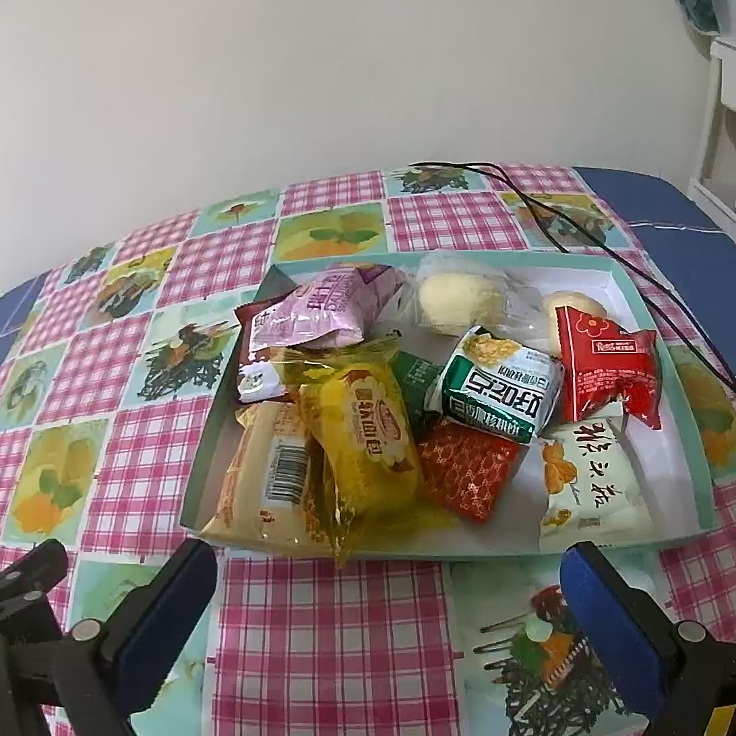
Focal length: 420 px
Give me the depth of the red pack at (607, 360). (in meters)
I'd estimate 0.212 meters.
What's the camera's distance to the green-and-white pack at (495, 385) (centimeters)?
About 21.5 centimeters from the camera.
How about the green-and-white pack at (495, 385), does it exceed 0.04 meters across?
yes
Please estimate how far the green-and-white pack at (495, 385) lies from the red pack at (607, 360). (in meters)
I get 0.070 meters.
